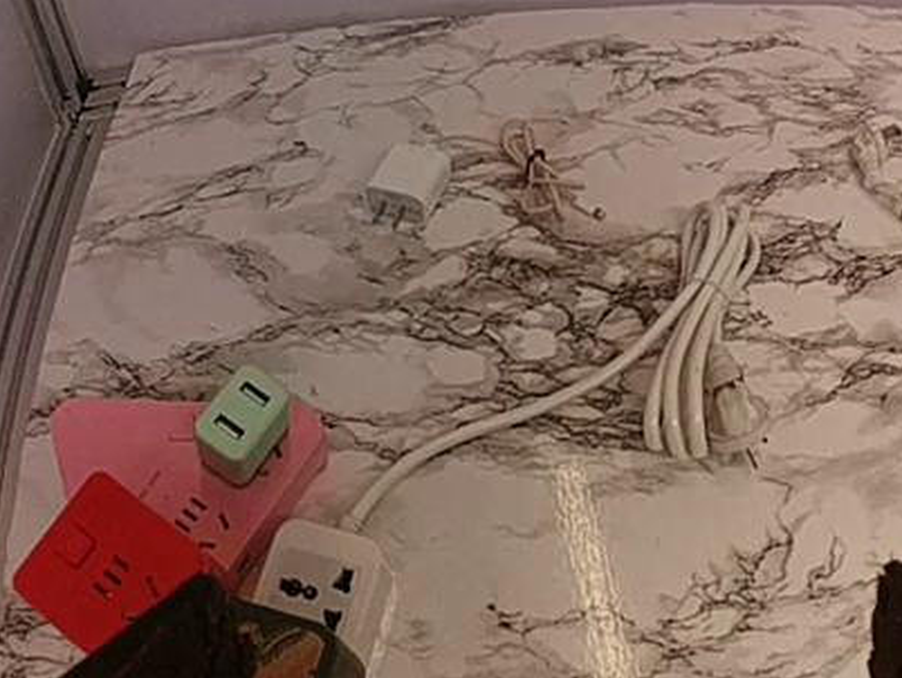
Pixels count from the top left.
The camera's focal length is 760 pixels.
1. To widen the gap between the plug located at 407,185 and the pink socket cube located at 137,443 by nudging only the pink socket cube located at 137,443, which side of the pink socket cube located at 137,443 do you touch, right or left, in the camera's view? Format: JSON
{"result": "right"}
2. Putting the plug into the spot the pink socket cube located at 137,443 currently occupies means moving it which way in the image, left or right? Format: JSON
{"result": "left"}
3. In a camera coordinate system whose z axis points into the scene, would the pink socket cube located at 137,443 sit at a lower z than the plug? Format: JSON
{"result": "yes"}
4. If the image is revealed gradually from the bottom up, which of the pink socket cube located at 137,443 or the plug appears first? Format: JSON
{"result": "the pink socket cube"}
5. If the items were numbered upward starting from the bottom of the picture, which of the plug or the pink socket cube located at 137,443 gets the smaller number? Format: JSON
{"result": "the pink socket cube"}
